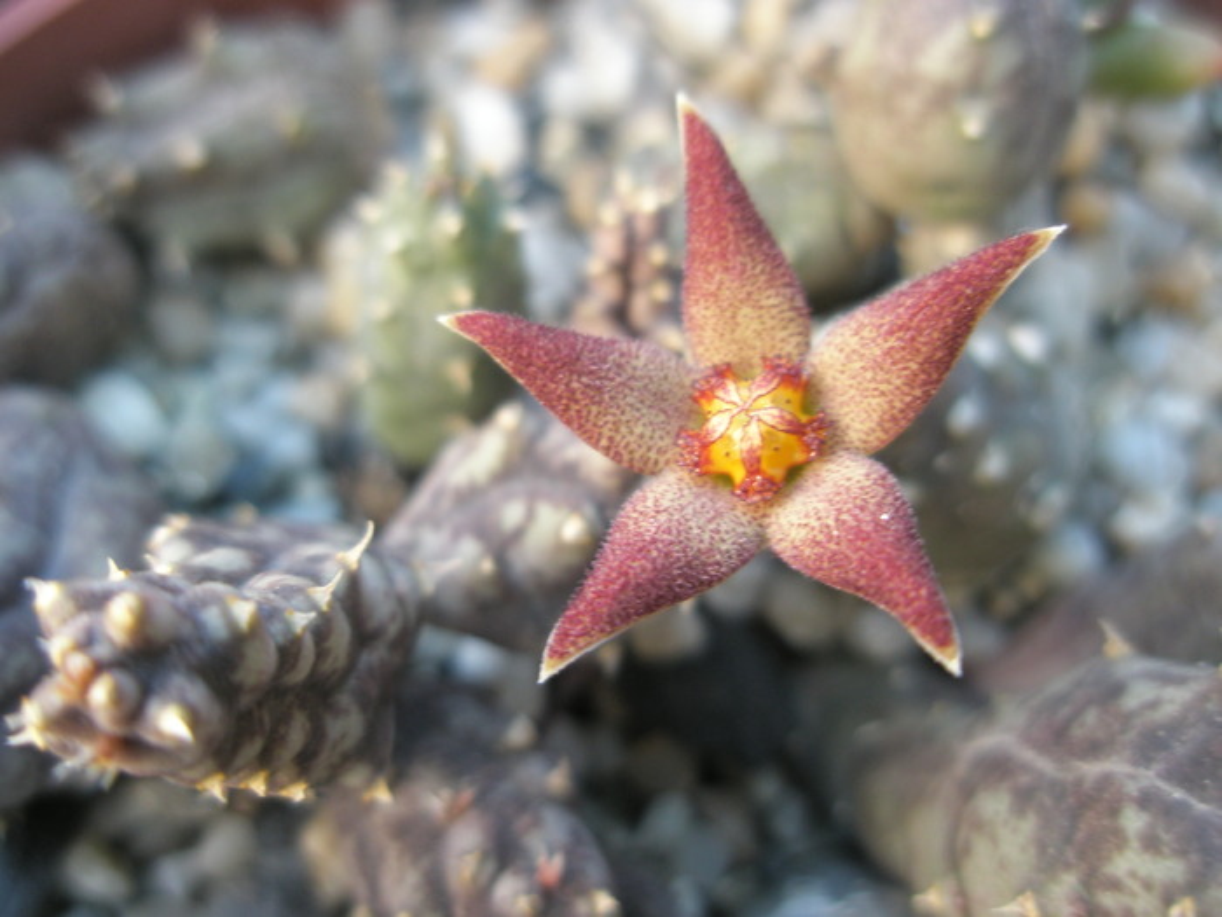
the flower @ (x=753, y=418) width ... 2.4 cm.
the flower petal @ (x=732, y=264) tip-to-tip length ... 1.0 cm.
distance camera to the white pebble @ (x=124, y=413) ... 8.9 cm.
